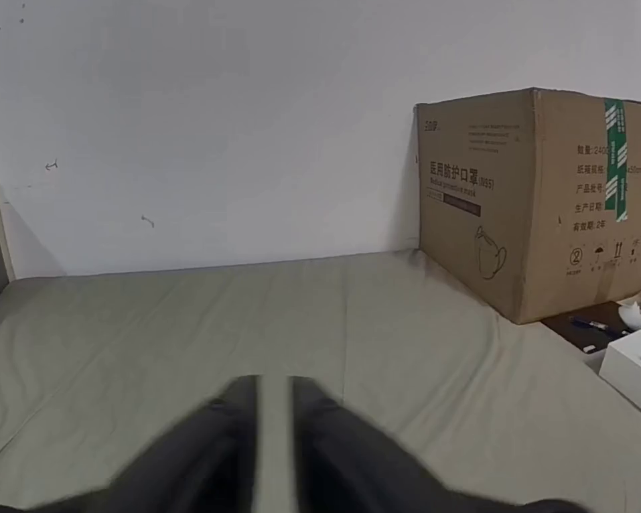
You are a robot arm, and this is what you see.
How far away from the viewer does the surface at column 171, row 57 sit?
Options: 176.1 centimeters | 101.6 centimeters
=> 101.6 centimeters
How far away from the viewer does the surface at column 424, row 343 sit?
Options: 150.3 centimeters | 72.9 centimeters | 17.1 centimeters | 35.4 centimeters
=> 72.9 centimeters
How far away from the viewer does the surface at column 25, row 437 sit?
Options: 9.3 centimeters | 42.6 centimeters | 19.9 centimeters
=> 42.6 centimeters
